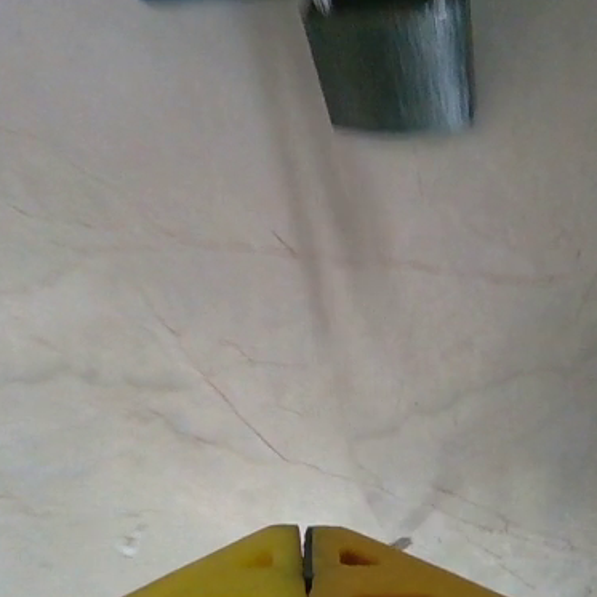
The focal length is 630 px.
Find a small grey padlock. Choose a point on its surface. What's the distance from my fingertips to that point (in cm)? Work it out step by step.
Where the fingertips would meet: at (308, 564), depth ≈ 9.3 cm
Small grey padlock: at (392, 60), depth ≈ 12.1 cm
Ahead = object depth - fingertip depth = 12.1 - 9.3 = 2.8 cm
Right of the fingertips ≈ 1.7 cm
Down from the fingertips ≈ -8.7 cm
Total distance = √(ahead² + right² + down²) = √(2.8² + 1.7² + (-8.7)²) = 9.3 cm
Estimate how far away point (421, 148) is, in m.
0.142
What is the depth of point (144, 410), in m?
0.172
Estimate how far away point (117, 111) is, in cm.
17.6
